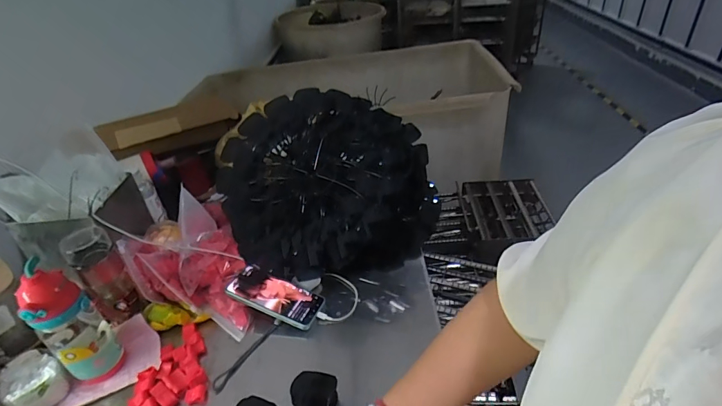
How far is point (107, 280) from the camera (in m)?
0.639
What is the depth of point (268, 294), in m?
0.696
